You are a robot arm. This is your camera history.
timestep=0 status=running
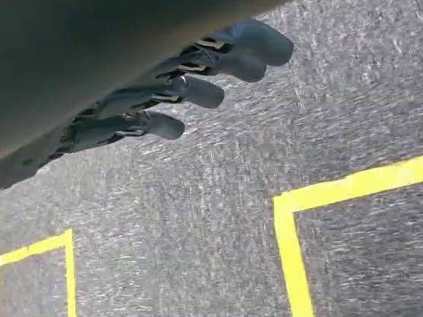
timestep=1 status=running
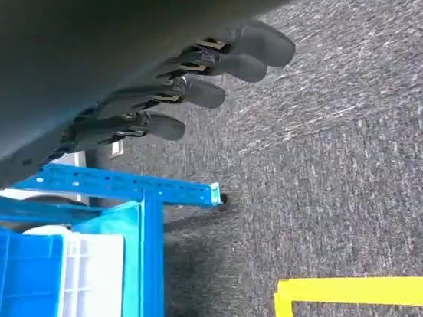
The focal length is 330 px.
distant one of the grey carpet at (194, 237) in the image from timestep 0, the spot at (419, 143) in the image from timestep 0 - The grey carpet at (194, 237) in the image from timestep 0.
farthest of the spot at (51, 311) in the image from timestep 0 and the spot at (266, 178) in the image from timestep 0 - The spot at (51, 311) in the image from timestep 0.
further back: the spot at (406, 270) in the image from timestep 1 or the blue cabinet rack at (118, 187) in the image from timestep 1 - The blue cabinet rack at (118, 187) in the image from timestep 1.
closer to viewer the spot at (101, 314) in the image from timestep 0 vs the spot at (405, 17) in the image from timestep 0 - The spot at (405, 17) in the image from timestep 0.
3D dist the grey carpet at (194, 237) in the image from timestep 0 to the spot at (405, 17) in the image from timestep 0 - 18 in.
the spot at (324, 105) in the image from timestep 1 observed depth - 18 in.
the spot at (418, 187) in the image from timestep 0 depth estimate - 15 in.
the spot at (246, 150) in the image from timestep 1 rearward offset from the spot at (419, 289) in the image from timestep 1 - 8 in.
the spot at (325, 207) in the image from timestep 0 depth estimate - 17 in.
